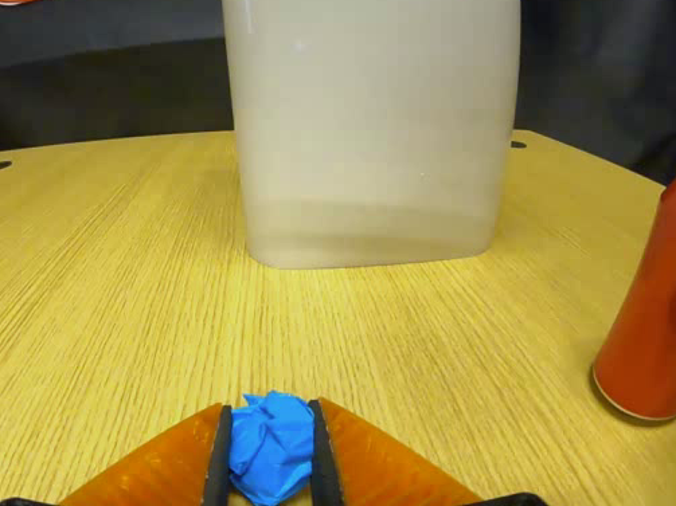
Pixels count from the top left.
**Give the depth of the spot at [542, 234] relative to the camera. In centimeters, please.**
31.1 cm

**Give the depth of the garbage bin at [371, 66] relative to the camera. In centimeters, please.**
20.0 cm

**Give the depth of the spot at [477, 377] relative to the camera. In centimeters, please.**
18.3 cm

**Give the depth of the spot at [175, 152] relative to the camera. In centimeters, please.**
51.8 cm

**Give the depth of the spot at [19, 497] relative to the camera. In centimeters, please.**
9.8 cm

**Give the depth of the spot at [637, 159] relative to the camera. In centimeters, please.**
68.1 cm

